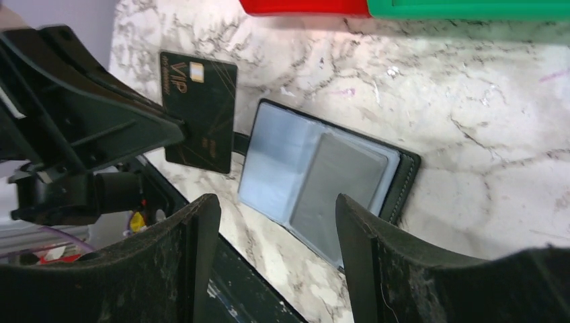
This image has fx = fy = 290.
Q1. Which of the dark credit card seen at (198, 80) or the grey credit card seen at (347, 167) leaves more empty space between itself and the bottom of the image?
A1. the dark credit card

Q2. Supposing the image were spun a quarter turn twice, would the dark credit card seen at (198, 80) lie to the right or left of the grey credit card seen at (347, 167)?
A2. right

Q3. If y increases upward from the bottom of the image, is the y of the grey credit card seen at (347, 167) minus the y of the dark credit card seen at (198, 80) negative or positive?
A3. negative

